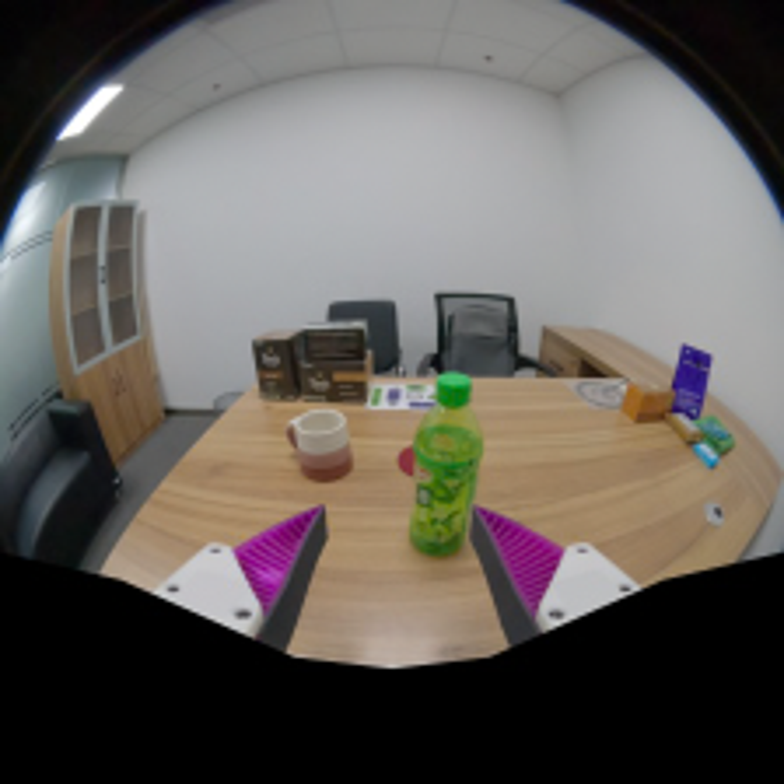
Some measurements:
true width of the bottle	5.2 cm
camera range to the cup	40.0 cm
